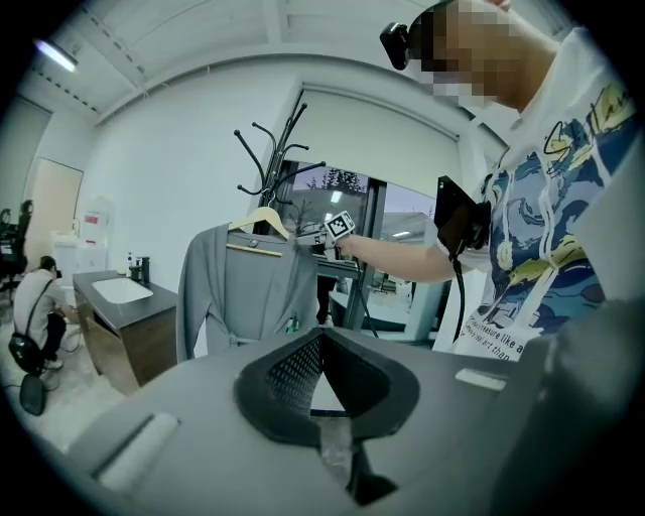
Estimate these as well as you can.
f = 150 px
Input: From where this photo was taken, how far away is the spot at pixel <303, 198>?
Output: 107.5 cm
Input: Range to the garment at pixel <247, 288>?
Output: 48.3 cm
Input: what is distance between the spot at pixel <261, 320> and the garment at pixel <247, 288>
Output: 12.7 cm
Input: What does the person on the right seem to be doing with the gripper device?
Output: Handling clothing on a hanger
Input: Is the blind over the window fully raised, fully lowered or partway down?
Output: The blind is partway down, leaving the lower part of the window uncovered.
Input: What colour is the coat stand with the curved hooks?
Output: Black
